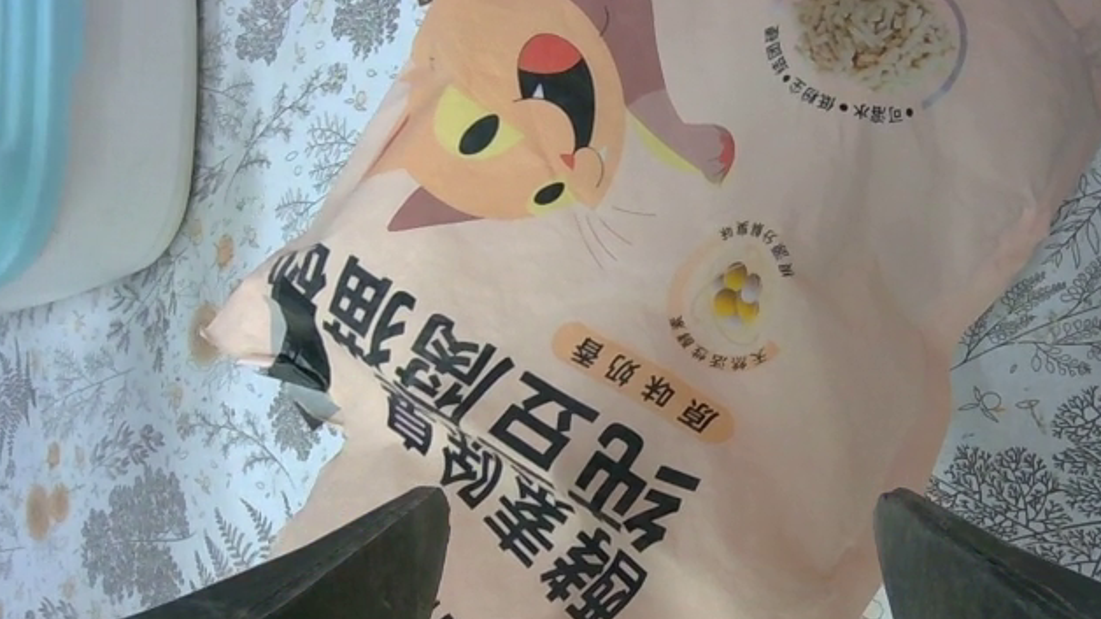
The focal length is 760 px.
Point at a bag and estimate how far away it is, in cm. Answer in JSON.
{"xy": [696, 197], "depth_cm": 20.0}
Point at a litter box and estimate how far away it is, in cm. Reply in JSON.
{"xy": [55, 58], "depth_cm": 38.7}
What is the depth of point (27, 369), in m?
0.619
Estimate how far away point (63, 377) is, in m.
0.583
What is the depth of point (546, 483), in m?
0.195
